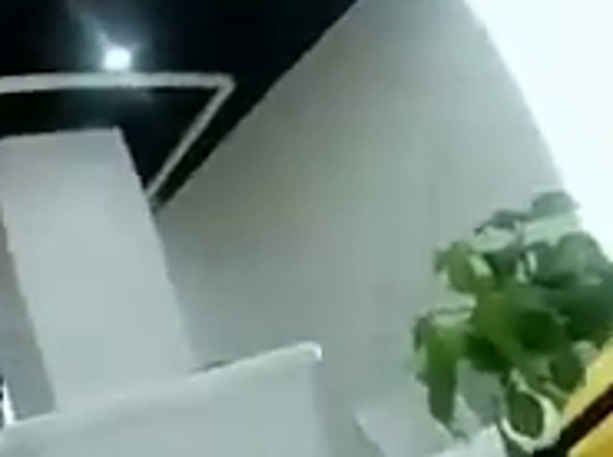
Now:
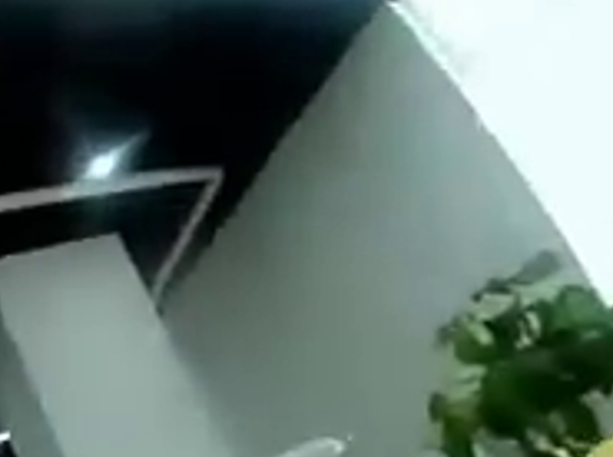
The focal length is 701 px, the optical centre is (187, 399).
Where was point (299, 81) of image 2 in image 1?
[325, 1]
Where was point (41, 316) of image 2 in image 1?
[33, 203]
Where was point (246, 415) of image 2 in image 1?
[231, 325]
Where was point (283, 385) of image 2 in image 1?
[267, 300]
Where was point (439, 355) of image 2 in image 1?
[433, 280]
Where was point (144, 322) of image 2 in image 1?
[136, 220]
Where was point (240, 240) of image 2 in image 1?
[244, 150]
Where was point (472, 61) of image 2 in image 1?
[503, 7]
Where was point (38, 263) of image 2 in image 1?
[36, 149]
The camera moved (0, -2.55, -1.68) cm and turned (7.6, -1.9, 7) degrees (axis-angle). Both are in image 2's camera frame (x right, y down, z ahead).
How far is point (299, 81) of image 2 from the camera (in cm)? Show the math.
Same point in image 1: (325, 1)
Lens distortion: too large to triangulate
Depth by eye ≈ 327.4 cm
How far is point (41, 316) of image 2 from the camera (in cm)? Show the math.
Same point in image 1: (33, 203)
Lens distortion: too large to triangulate
Depth by eye ≈ 324.2 cm
